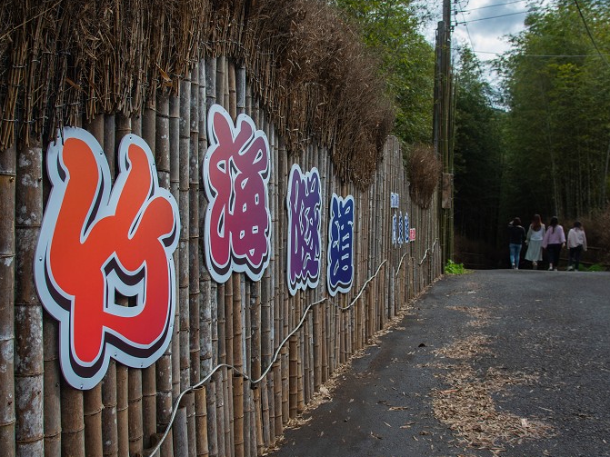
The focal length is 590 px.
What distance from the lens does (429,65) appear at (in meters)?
15.1

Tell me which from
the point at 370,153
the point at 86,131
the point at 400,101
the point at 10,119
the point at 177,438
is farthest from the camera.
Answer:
the point at 400,101

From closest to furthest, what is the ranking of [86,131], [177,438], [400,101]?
[86,131], [177,438], [400,101]

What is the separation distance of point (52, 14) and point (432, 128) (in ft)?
43.3

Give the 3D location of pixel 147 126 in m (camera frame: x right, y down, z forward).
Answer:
(-0.68, -0.44, 2.58)

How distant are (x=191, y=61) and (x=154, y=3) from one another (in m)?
0.39

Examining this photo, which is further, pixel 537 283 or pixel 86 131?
pixel 537 283

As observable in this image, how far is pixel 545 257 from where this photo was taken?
18.7 m

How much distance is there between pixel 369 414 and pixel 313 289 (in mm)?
1103

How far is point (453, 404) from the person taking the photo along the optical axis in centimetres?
435

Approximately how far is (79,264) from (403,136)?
44.0ft

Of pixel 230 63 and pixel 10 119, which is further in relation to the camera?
pixel 230 63

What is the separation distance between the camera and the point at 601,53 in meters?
16.9

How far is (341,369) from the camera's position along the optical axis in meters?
5.36

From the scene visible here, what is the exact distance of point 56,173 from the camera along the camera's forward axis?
206 cm

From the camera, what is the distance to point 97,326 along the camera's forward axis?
2.25 m

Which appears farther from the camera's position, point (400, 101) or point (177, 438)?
point (400, 101)

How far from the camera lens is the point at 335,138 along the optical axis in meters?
5.29

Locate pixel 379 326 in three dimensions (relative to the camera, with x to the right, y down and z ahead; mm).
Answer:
(872, 1152, 6900)

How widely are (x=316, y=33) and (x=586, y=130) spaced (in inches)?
658

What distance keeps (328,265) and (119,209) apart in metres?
3.01

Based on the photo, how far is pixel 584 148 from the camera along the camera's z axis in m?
18.8

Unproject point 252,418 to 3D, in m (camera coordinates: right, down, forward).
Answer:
(-0.32, 1.14, 3.52)
